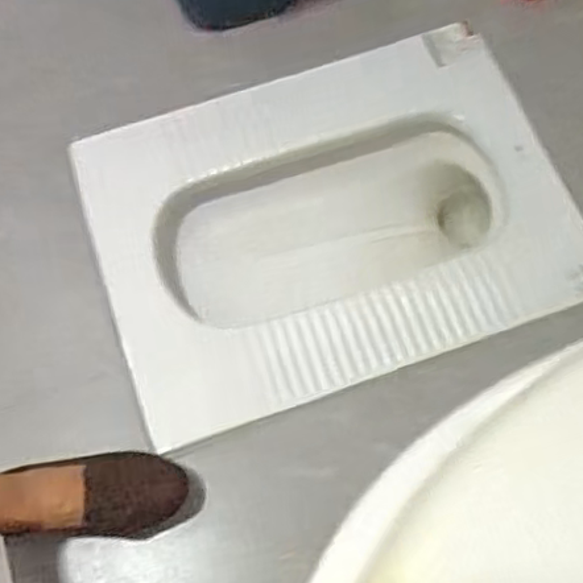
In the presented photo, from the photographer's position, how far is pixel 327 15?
113.4 centimetres

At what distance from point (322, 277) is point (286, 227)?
0.286 ft

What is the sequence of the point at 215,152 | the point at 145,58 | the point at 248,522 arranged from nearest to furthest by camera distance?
the point at 248,522
the point at 215,152
the point at 145,58

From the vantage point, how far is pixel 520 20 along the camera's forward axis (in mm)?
1108

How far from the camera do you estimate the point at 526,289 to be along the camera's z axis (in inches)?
36.54

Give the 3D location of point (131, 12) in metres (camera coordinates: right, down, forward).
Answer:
(-0.228, -0.399, 1.123)

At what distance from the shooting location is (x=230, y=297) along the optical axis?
3.487 feet

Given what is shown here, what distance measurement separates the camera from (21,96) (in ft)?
3.854

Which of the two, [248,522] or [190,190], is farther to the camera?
[190,190]

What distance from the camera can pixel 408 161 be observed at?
1.083 metres

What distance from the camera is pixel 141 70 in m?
1.151

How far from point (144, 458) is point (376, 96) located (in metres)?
0.572

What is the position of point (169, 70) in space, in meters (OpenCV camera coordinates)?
(-0.176, -0.321, 1.136)

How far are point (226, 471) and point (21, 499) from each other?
0.210 m

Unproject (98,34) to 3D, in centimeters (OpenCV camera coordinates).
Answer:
(-27.8, -37.1, 113.8)

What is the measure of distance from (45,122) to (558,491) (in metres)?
1.013

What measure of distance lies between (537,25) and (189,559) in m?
0.863

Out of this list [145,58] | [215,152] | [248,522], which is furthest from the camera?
[145,58]

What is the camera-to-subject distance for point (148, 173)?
1.005m

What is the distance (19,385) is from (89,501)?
31.2 cm

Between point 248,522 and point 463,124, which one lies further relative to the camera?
point 463,124

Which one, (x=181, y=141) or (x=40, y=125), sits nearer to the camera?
(x=181, y=141)

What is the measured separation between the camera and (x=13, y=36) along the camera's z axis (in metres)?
1.149
